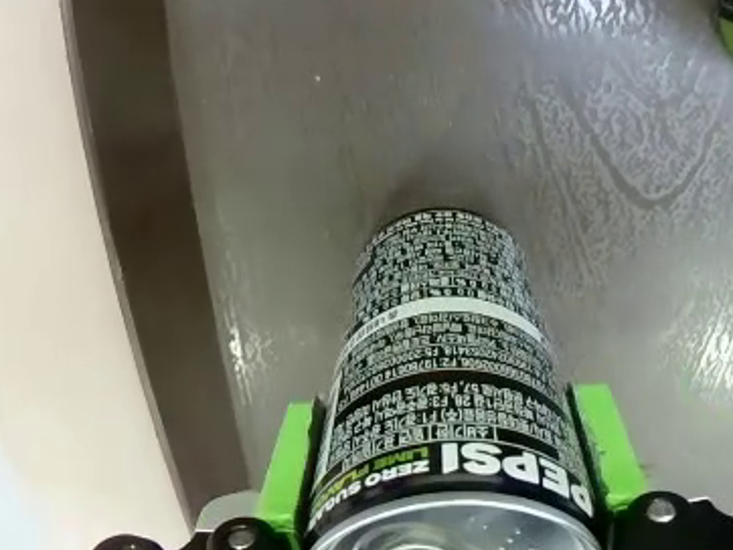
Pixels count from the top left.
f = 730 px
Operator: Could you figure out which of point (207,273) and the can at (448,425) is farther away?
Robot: point (207,273)
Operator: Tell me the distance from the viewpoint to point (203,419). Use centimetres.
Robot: about 24.0 cm
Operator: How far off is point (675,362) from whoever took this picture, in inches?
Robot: about 9.1 in
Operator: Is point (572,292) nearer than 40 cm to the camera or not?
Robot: yes
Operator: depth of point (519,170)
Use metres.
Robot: about 0.199 m
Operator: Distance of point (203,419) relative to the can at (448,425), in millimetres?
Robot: about 150 mm
